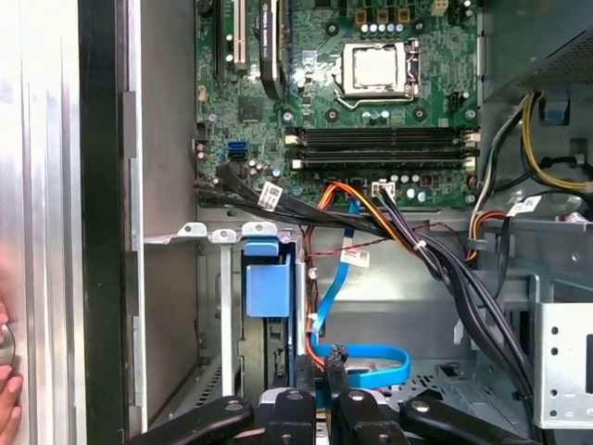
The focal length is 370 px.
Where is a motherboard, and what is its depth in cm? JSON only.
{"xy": [320, 92], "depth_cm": 31.8}
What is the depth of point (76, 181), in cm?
34.9
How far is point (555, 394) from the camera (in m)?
0.174
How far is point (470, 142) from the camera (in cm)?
30.5
